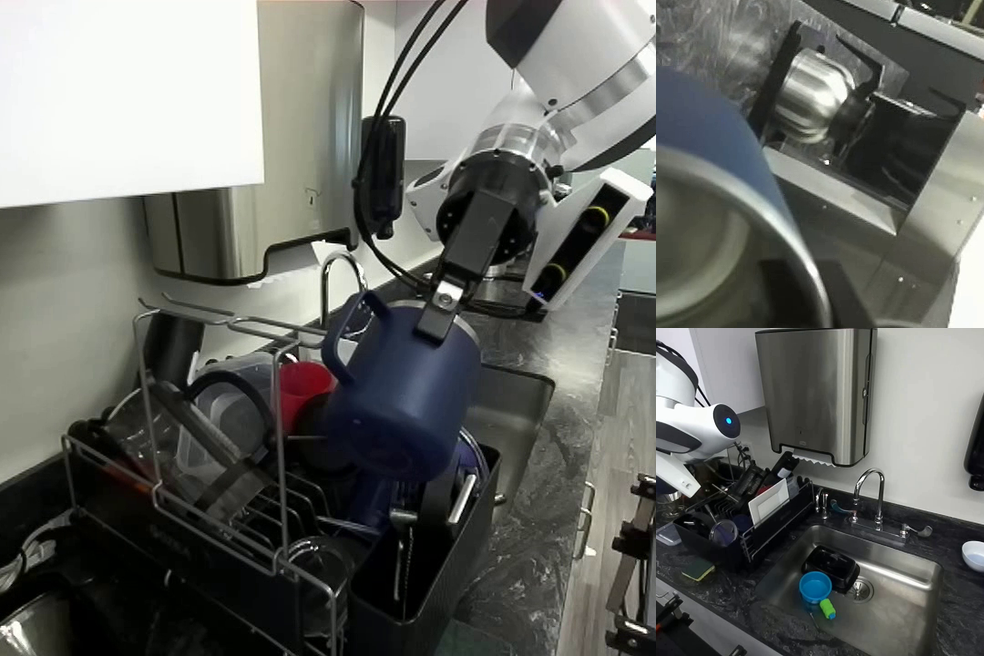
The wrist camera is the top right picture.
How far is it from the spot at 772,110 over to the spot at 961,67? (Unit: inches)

Approximately 79.7 in.

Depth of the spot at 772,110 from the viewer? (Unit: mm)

Approximately 1420 mm.

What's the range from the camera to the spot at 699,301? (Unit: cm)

Approximately 21.5 cm.

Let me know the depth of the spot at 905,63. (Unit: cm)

Approximately 335.4 cm.

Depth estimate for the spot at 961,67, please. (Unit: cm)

Approximately 330.8 cm.

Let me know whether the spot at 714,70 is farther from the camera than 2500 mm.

Nope.

